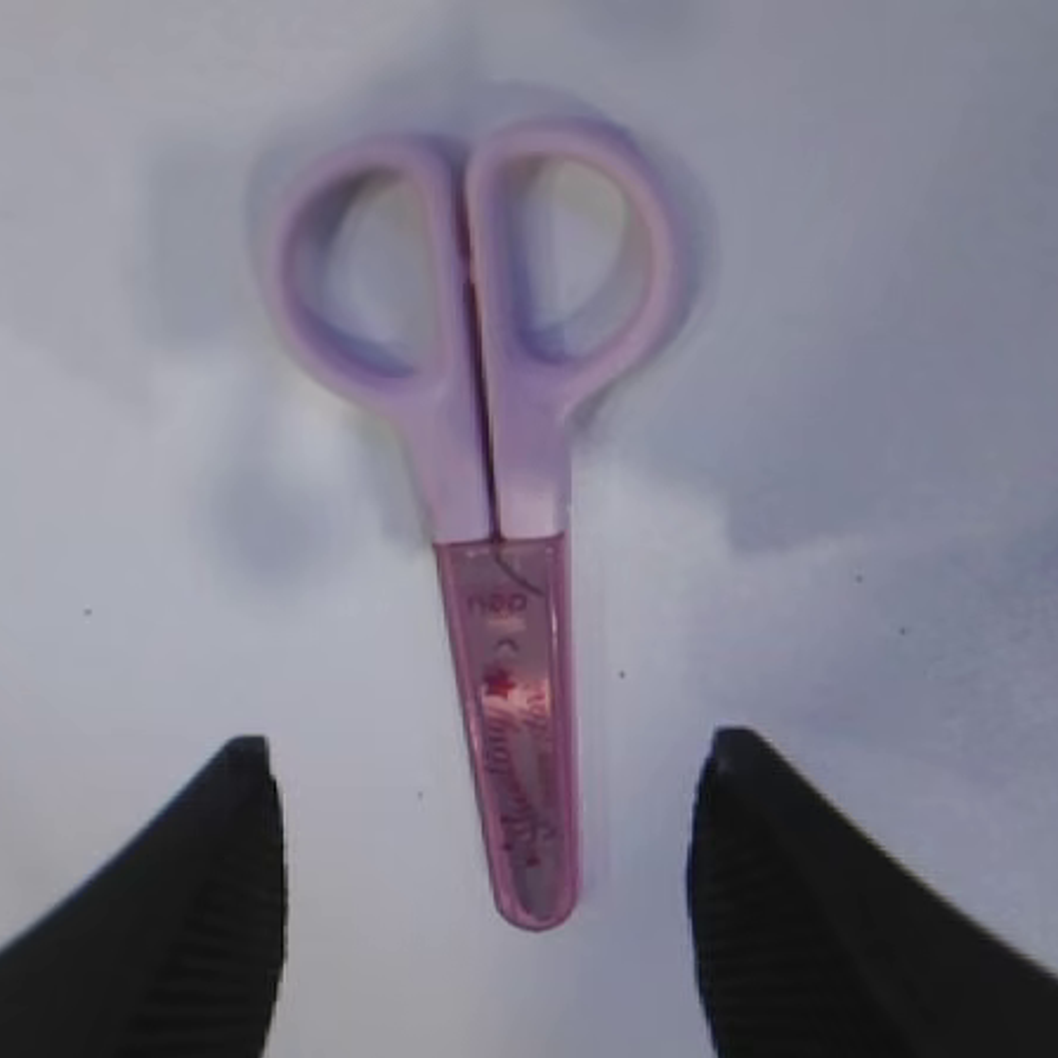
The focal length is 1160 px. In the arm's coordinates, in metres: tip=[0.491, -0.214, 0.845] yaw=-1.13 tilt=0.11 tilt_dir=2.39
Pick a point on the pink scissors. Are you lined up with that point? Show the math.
Pink scissors: pixel (482, 497)
Spot straight below the gripper: (507, 560)
Offset right in the image ≈ -0.003 m
Offset up in the image ≈ 0.009 m
Image right, in the arm's axes = (cos(yaw), sin(yaw)) = (cos(-1.13), sin(-1.13)) = (0.427, -0.904)
Image up, in the arm's axes = (-sin(yaw), cos(yaw)) = (0.904, 0.427)
Move = offset right × image right + offset up × image up = -0.003 × (0.427, -0.904) + 0.009 × (0.904, 0.427) = (0.007, 0.007) m
New position = tip + move = (0.491, -0.214) + (0.007, 0.007) = (0.498, -0.207) m
Distance to move = √(0.007² + 0.007²) = 0.010 m
Lined up (within 0.02 m)? 0.010 < 0.02, so yes
